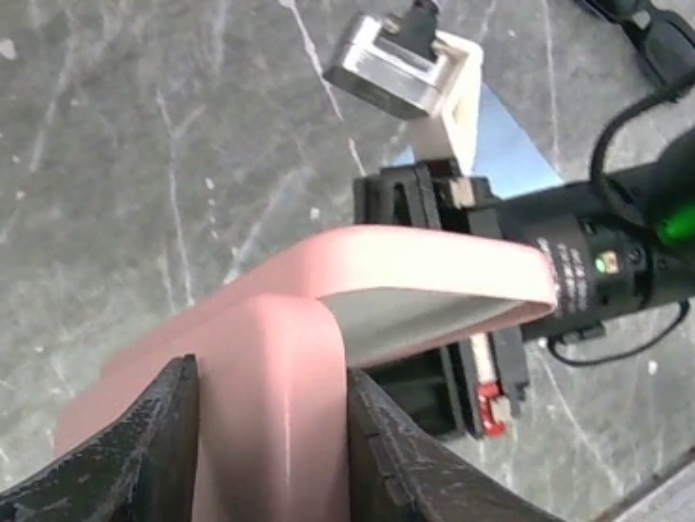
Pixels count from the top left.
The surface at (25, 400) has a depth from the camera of 0.38 m.
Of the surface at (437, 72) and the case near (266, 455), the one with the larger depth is the surface at (437, 72).
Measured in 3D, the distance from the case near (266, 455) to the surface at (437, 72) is 0.18 m.
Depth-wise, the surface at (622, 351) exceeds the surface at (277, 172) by 0.11 m.
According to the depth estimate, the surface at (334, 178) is 0.48 m from the camera.
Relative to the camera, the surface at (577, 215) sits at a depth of 0.28 m.
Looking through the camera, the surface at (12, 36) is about 0.40 m away.
